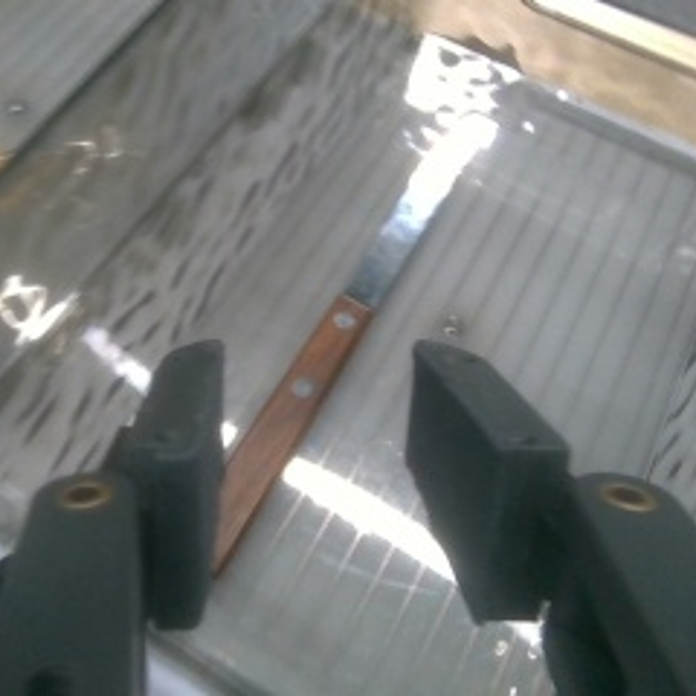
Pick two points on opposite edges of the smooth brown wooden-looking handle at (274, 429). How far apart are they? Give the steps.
Actual size ≈ 1.4 cm
Edges: (256, 418), (296, 443)
Size in pixels = √((296 − 256)² + (443 − 418)²) = 47 px
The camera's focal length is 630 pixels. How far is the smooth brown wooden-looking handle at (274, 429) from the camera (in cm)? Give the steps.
Distance = focal length × actual size ÷ size in pixels = 630 × 1.4 ÷ 47 = 18.8 cm
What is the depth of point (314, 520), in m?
0.189
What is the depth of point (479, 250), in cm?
23.4
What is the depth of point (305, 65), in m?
0.180
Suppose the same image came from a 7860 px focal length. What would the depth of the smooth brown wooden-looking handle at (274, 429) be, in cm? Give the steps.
Distance = focal length × actual size ÷ size in pixels = 7860 × 1.4 ÷ 47 = 234.1 cm
